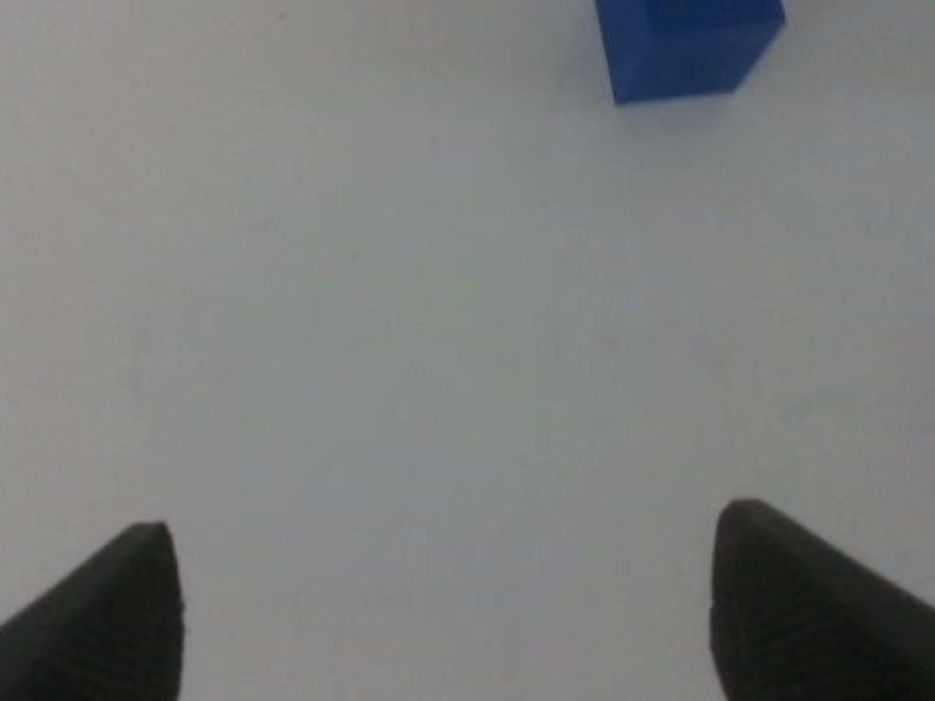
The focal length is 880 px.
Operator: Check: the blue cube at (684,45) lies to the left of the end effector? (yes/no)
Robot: No
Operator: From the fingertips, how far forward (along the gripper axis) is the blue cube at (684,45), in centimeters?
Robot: 24.5 centimeters
